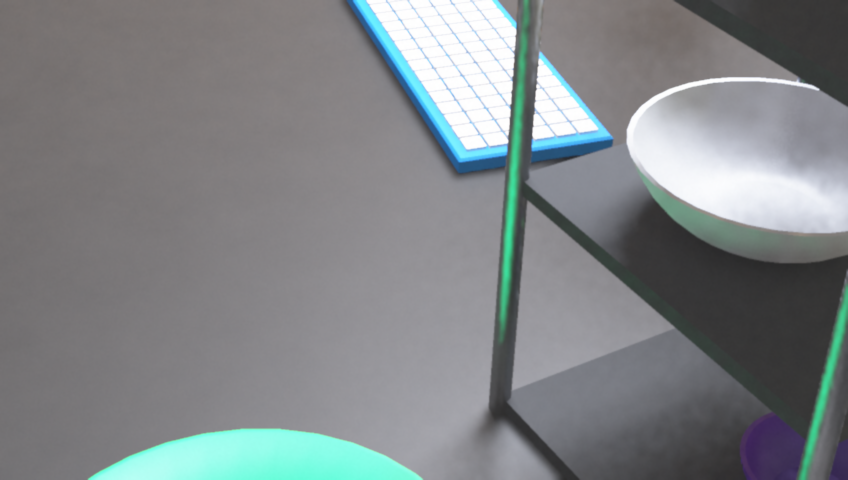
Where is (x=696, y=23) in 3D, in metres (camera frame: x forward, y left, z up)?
(1.331, -0.255, 0.203)

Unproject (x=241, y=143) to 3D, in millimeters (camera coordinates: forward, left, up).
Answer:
(1131, 145, 77)

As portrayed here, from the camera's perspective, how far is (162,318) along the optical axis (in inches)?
37.20

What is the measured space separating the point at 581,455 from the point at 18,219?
0.459 meters

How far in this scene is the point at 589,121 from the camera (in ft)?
3.744

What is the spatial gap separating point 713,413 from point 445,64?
0.458 meters

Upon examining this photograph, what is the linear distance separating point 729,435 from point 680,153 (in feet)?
0.609

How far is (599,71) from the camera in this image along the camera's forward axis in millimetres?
1247

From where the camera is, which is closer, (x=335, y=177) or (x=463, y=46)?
(x=335, y=177)

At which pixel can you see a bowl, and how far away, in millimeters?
(749, 166), 788 millimeters

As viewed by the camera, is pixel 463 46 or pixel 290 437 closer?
pixel 290 437

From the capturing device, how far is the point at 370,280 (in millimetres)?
986

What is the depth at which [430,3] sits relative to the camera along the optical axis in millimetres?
1318

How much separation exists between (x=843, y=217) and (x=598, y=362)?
0.687 ft

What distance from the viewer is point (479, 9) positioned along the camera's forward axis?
1.306 m

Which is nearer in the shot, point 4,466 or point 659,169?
point 659,169

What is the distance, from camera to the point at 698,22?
1333mm

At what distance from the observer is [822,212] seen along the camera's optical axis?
75.6 cm
